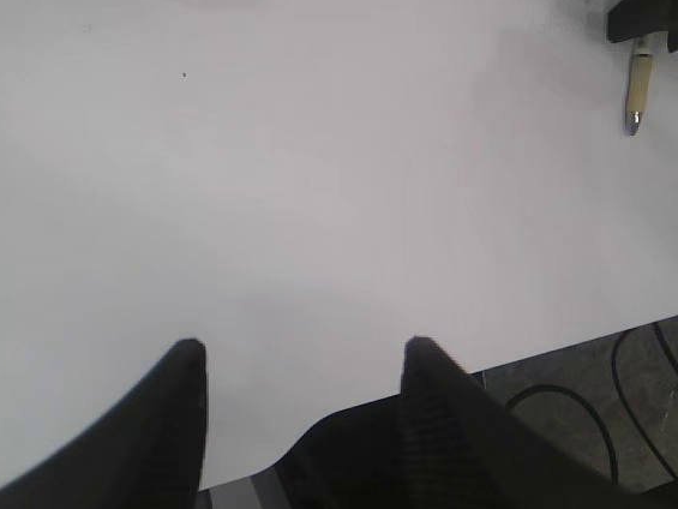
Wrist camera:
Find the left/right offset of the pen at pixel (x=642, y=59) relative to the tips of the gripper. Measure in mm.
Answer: 234 mm right
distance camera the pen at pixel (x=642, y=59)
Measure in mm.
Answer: 409 mm
